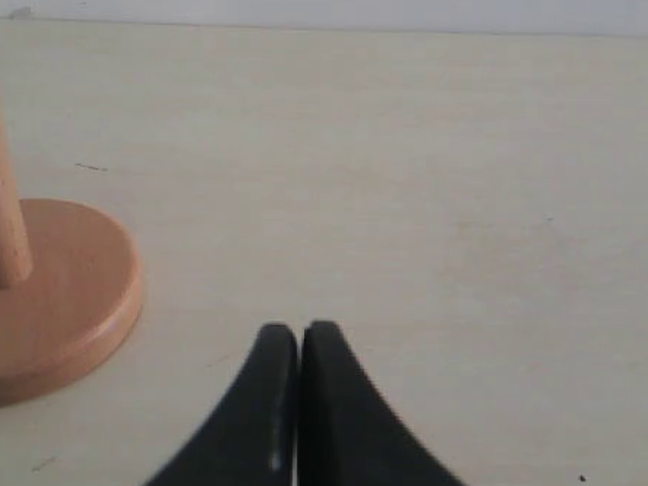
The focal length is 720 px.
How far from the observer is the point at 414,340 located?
360 mm

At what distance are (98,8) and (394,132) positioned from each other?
312 mm

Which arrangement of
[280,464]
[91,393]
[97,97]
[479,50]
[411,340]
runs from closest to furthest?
1. [280,464]
2. [91,393]
3. [411,340]
4. [97,97]
5. [479,50]

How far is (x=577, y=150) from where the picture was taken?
511mm

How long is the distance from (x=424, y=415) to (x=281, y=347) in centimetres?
23.3

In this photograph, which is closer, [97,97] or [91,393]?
[91,393]

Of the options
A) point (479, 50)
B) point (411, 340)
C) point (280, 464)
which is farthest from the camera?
point (479, 50)

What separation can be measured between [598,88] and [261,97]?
10.89 inches

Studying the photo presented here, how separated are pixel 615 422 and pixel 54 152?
1.198 feet

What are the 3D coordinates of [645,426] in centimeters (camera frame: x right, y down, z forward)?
(14.1, 8.0, 33.0)

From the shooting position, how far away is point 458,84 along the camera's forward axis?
584mm

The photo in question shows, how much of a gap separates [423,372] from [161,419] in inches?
4.75

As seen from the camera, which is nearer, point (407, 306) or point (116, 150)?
point (407, 306)

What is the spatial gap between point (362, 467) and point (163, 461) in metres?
0.243

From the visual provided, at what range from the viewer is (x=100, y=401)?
0.322m

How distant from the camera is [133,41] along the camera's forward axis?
61.6 centimetres

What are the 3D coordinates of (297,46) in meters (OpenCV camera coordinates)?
(-0.023, -0.175, 0.628)

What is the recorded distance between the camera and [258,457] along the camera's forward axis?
0.260 feet

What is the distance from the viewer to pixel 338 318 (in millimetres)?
370

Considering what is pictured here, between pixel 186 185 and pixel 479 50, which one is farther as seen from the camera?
pixel 479 50

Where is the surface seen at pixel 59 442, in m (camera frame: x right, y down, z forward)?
(-0.110, 0.082, 0.306)

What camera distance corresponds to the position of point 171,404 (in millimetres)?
323

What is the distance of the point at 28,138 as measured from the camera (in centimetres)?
48.6
